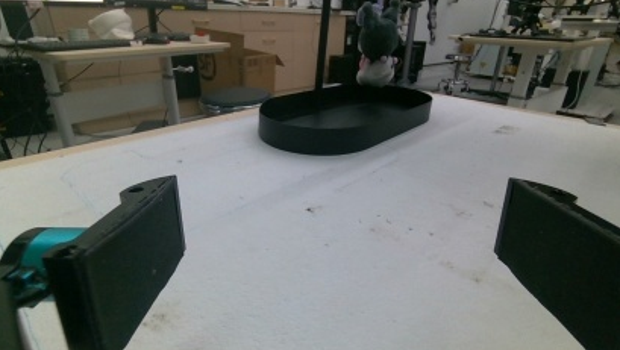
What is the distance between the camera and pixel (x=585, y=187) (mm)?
Around 306 mm.
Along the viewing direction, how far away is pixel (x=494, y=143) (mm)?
Pixel (x=494, y=143) sits about 406 mm away.
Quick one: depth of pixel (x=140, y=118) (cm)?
Depth: 218.7 cm.
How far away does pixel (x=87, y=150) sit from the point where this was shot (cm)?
I'd estimate 35.0 cm.
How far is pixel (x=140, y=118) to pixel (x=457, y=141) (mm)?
Looks like 2244 mm.
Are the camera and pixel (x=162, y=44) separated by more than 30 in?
yes
